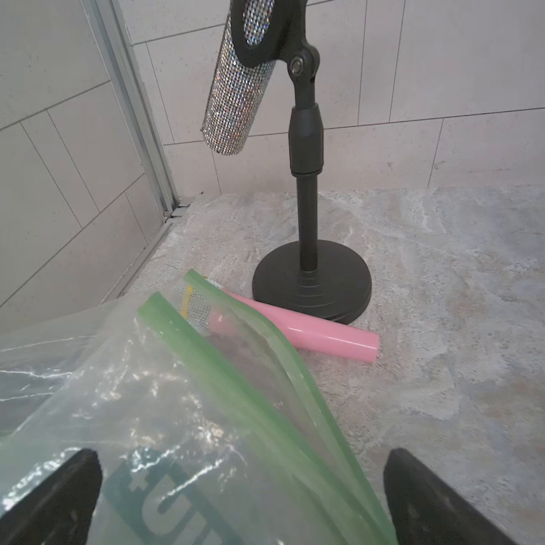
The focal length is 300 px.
What planar nudge makes the fingers point straight at the green zip strip near <206, 358>? Don't use digits.
left: fourteen millimetres, up: twelve millimetres
sideways offset the microphone stand near <312, 277> vs gripper
Don't use digits.
right: sixty-three millimetres
Looking at this frame, how far are the fingertips from the pink tube near <312, 334>? Don't use digits.
one hundred forty-nine millimetres
